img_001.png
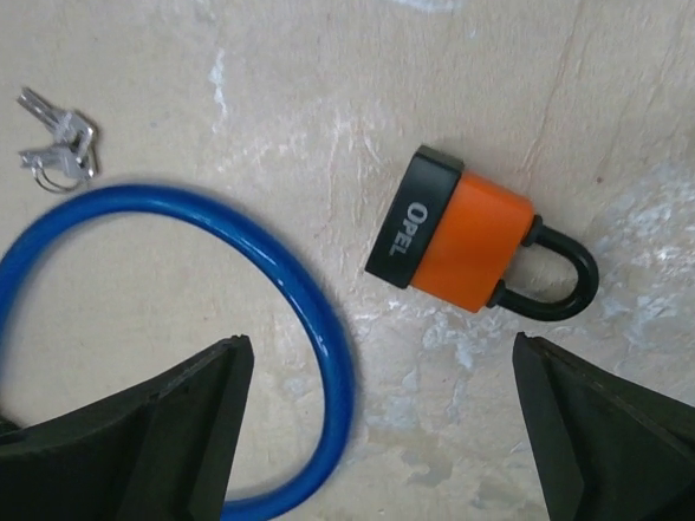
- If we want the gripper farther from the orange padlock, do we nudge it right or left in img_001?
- Left.
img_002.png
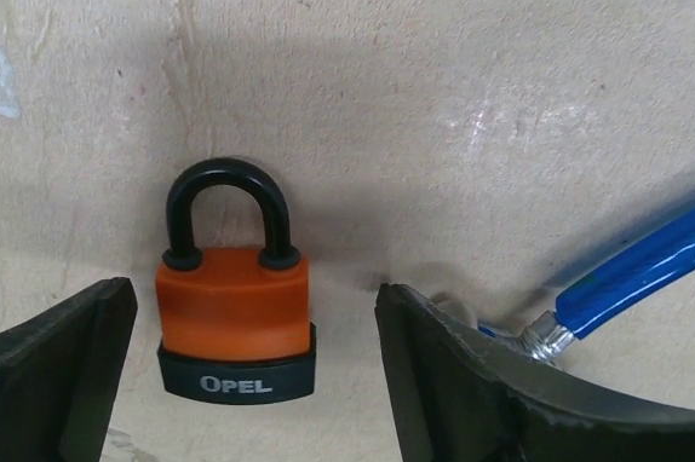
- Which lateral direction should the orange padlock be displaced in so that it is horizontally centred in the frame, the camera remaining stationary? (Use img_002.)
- Right.
